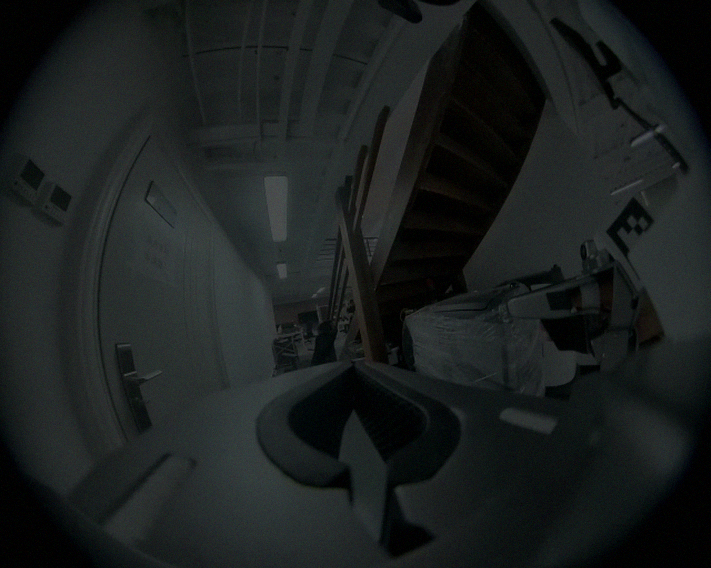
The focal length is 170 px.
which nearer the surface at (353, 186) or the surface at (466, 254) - the surface at (353, 186)
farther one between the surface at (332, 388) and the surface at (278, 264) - the surface at (278, 264)
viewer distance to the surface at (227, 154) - 37.7 in
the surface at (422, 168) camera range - 29.6 in
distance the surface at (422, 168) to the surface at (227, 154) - 57.7 in
